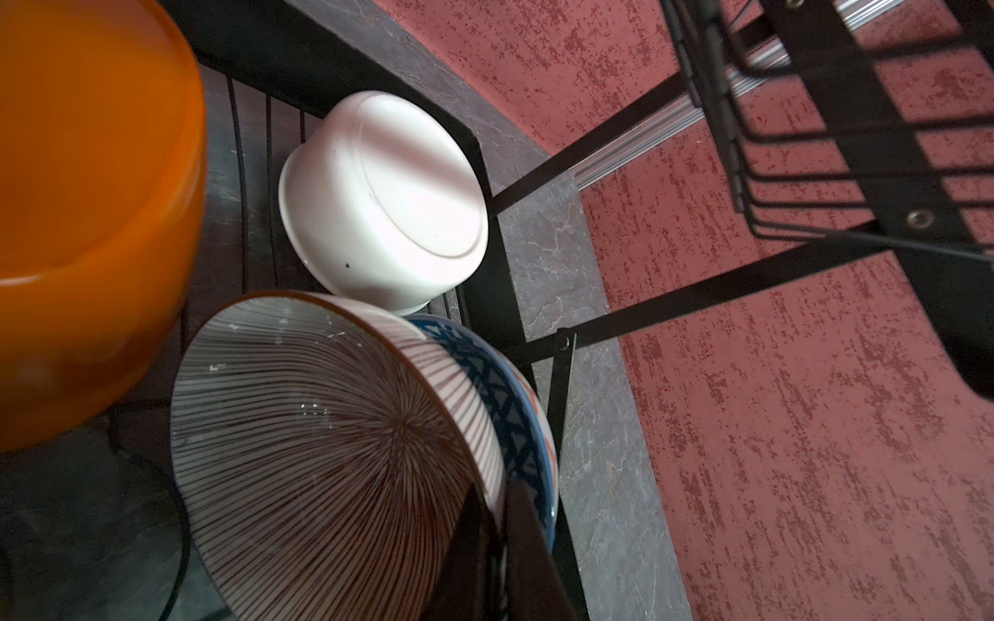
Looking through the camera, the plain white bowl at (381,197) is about 15.4 cm away.
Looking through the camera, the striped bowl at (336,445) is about 13.7 cm away.
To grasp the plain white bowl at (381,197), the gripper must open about 10.7 cm.
